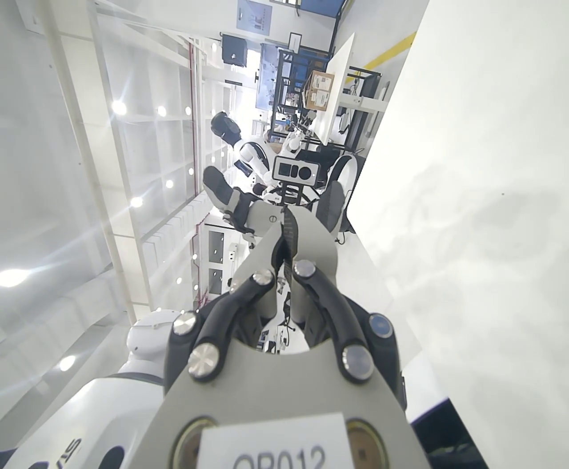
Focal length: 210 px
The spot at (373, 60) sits 2143 millimeters from the camera.
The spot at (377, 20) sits 2167 millimeters from the camera.
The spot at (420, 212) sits 298 millimeters from the camera.
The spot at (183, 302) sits 5465 millimeters from the camera.
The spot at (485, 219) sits 207 millimeters from the camera.
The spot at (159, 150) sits 4255 millimeters from the camera.
